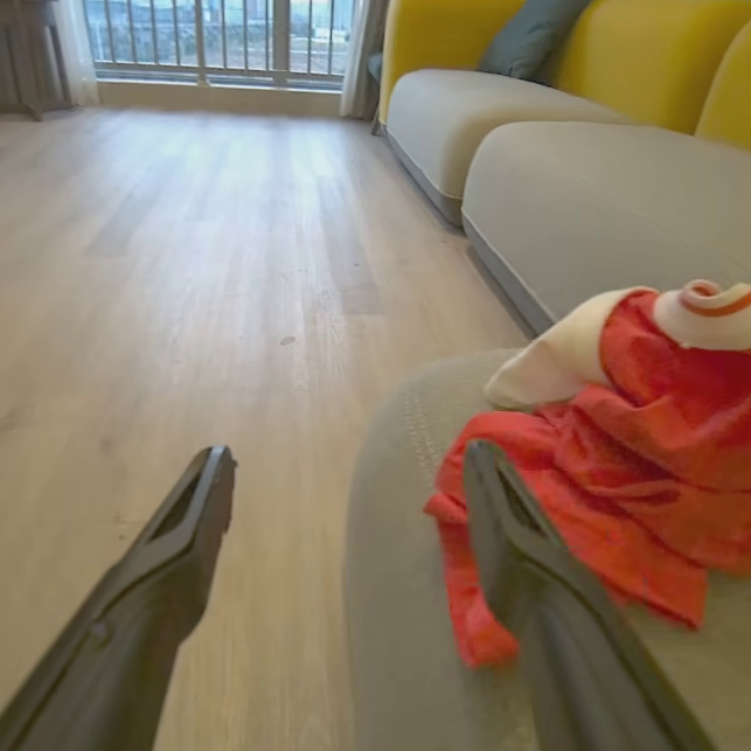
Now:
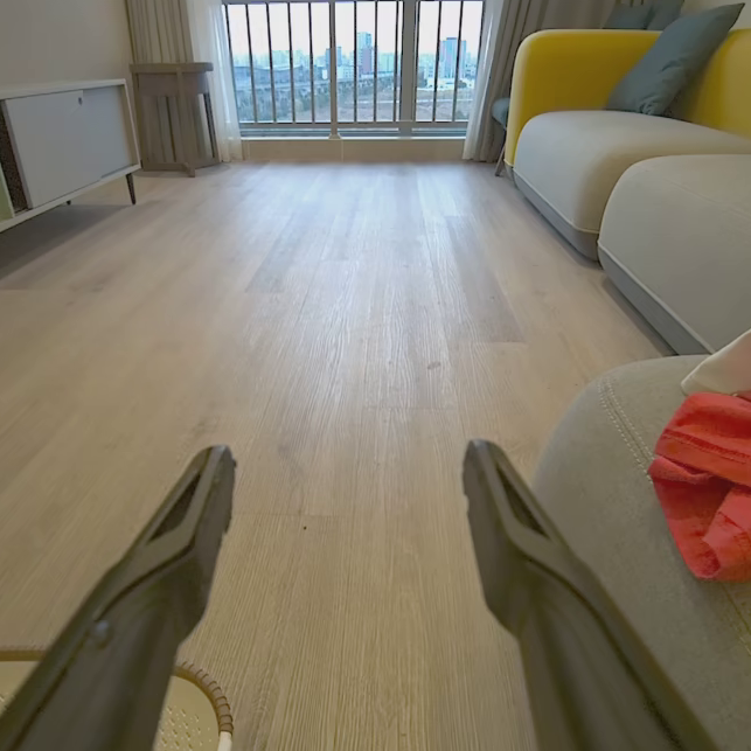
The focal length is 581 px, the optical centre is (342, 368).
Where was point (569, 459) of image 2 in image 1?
[371, 473]
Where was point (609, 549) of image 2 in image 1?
[392, 594]
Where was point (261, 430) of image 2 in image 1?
[82, 421]
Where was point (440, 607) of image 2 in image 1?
[265, 619]
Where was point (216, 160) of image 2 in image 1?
[68, 103]
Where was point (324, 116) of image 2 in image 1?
[190, 60]
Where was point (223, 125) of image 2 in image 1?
[75, 64]
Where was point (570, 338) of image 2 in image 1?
[429, 307]
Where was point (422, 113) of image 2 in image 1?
[297, 64]
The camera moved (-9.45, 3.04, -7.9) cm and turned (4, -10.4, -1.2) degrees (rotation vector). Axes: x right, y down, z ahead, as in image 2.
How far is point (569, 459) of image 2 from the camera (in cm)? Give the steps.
Same point in image 1: (371, 473)
Lens distortion: small
Without the rotation = (371, 473) rotated by (-4, 10.4, 1.2) degrees = (477, 521)
Shift in x = 477 - 569 = -92 px
Pixels from centre = 477 - 342 = 135 px
Depth = (focal length * move right - pixels from centre * move ahead) / shift = (581 * (-9.45) - 135 * (-7.9)) / (-92) = (-5490.45 - (-1066.5)) / (-92) = -4423.95 / (-92) = 48.1 cm
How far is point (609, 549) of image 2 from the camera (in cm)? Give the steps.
Same point in image 1: (392, 594)
Lens distortion: small
Without the rotation = (392, 594) rotated by (-4, 10.4, 1.2) degrees = (499, 653)
Shift in x = 499 - 609 = -110 px
Pixels from centre = 499 - 342 = 157 px
Depth = (focal length * move right - pixels from centre * move ahead) / shift = (581 * (-9.45) - 157 * (-7.9)) / (-110) = (-5490.45 - (-1240.3)) / (-110) = -4250.15 / (-110) = 38.6 cm
